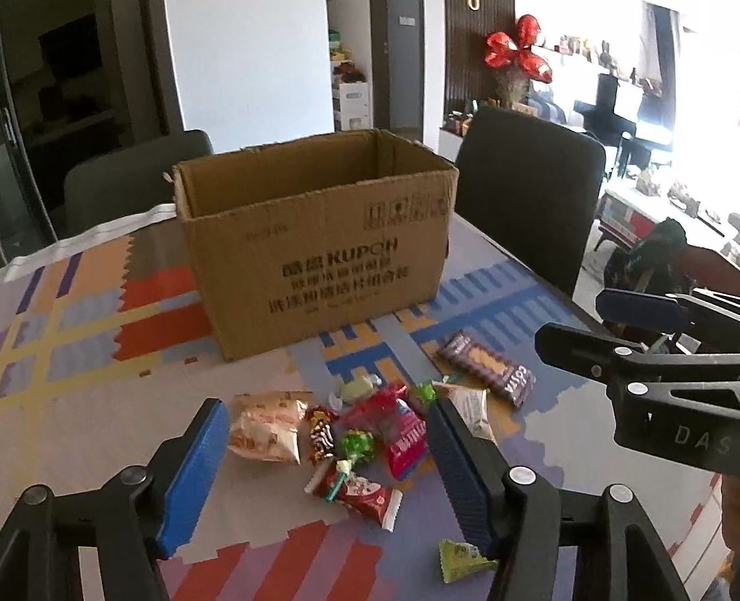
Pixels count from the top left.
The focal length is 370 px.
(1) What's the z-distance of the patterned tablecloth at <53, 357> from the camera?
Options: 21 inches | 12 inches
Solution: 12 inches
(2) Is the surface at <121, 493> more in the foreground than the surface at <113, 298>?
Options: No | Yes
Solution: Yes
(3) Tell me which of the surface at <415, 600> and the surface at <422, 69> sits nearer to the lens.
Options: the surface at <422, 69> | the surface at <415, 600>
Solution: the surface at <415, 600>
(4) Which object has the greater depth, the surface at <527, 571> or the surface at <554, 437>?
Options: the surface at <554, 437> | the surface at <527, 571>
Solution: the surface at <554, 437>
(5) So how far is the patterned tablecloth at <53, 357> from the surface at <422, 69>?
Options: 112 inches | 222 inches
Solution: 112 inches
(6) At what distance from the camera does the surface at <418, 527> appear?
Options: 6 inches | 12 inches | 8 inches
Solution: 8 inches
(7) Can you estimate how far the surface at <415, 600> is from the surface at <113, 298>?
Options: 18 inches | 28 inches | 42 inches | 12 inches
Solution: 18 inches
